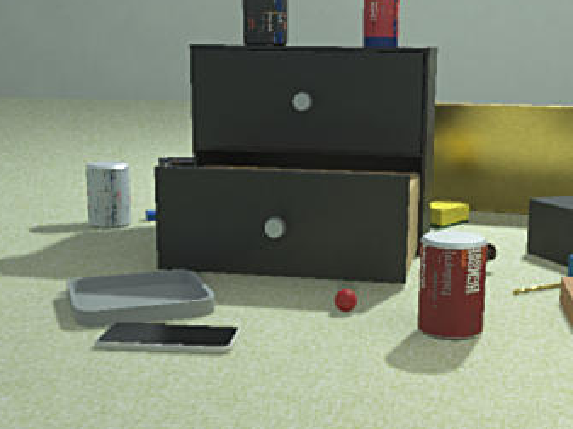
> distance camera the can at (107, 194)
In metres, please.
1.508 meters
> Tell me how far into the scene the sponge at (449, 213) sits, measured from the camera. In metres, please.
1.533 meters
> in the picture how much farther away the spot at (441, 213) is than the spot at (155, 281)
In metres, please.
0.365 meters
> Checking: how far is the spot at (288, 201) from my camera right now? In metres, please.
1.157 meters
> How far does the camera sit from the spot at (313, 230)? In metres, please.
1.157 meters
> Please tell me the depth of the spot at (364, 85) as seen from the camera. In metres, please.
1.282 meters
> Please tell me the depth of the spot at (186, 227) as seen from the camera. In metres, please.
1.196 meters
